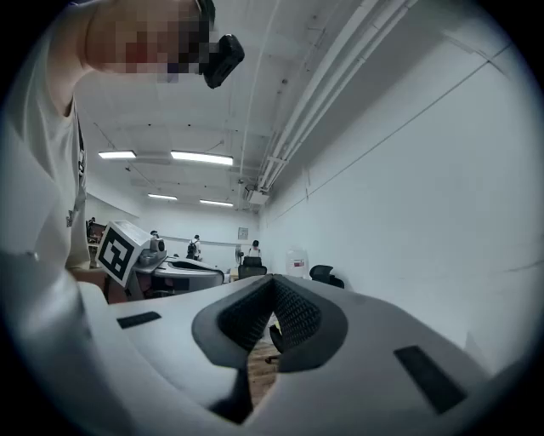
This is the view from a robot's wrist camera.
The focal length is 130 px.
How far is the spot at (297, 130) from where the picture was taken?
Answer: around 153 centimeters
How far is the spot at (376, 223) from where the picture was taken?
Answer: around 90 centimeters
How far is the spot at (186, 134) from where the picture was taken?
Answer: around 245 centimeters
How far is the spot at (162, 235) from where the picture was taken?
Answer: around 507 centimeters
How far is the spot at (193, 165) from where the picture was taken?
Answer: around 351 centimeters
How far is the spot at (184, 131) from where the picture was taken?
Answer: around 237 centimeters
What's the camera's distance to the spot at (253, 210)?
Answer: around 664 centimeters
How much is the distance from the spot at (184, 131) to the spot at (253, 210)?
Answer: around 474 centimeters
